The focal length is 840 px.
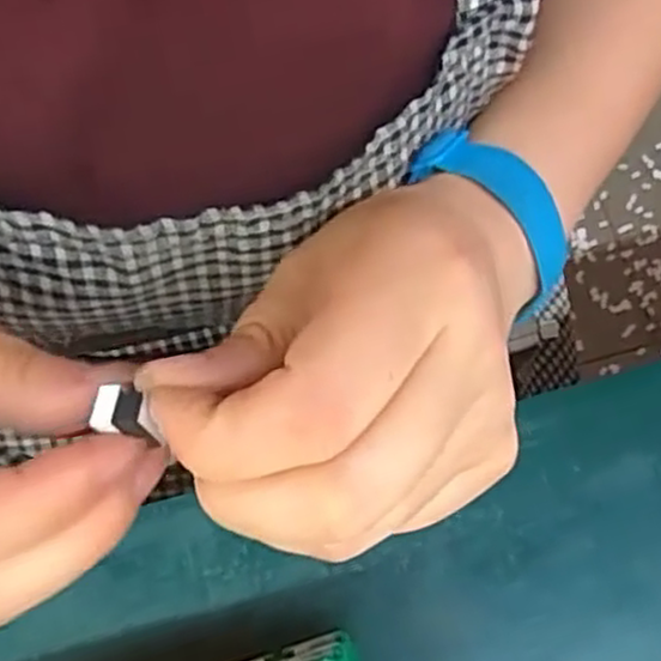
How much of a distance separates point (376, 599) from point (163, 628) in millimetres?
68

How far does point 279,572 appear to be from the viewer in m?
0.276

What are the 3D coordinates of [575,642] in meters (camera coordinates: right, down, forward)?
(0.078, 0.099, 0.262)

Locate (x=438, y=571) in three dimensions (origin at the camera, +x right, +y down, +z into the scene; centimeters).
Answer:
(3.6, 7.9, 27.2)

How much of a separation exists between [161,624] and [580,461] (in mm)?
145

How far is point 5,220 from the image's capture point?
205 mm

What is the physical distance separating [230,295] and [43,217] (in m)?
0.060

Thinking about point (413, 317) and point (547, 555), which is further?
point (547, 555)

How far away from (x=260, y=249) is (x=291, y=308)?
0.050 metres

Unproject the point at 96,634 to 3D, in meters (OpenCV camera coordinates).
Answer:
(-0.073, 0.096, 0.275)

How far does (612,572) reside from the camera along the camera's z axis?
0.268m

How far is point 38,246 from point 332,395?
0.349 feet

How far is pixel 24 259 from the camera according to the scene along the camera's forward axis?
0.219m

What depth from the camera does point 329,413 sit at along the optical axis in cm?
14.2

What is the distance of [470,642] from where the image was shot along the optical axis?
0.865ft

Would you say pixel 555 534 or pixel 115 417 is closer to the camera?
pixel 115 417

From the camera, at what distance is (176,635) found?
0.271 metres

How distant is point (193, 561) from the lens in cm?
27.8

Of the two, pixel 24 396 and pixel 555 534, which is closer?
pixel 24 396

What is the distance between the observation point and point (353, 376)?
0.147 m

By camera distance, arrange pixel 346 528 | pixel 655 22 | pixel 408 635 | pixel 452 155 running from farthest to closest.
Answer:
pixel 655 22, pixel 408 635, pixel 452 155, pixel 346 528

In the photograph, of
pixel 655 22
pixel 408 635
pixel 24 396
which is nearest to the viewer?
pixel 24 396

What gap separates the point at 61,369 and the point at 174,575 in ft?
0.420
